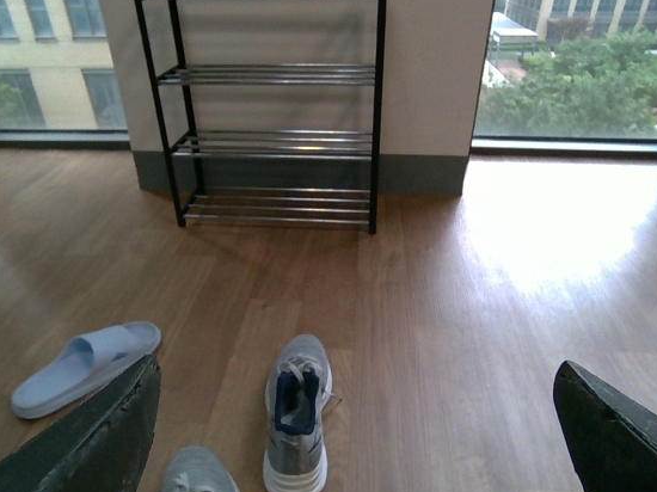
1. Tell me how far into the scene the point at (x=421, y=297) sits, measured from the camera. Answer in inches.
38
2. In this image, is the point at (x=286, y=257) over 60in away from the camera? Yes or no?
No.
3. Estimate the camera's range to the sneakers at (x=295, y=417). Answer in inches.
23
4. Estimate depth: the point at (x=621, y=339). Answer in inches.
34
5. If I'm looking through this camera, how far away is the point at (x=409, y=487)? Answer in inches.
24
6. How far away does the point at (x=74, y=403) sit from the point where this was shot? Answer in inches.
29
